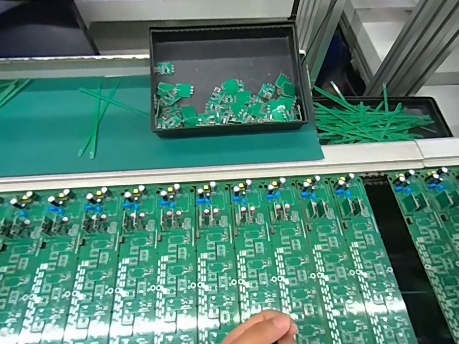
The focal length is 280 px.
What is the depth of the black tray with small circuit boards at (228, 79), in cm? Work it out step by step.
Opposite edges: (150, 79), (303, 79)
Real span ≈ 23.1 cm
Span in the image = 303 − 150 = 153 px
Depth = focal length × real span / span in the image = 280 × 23.1 / 153 = 42.3 cm
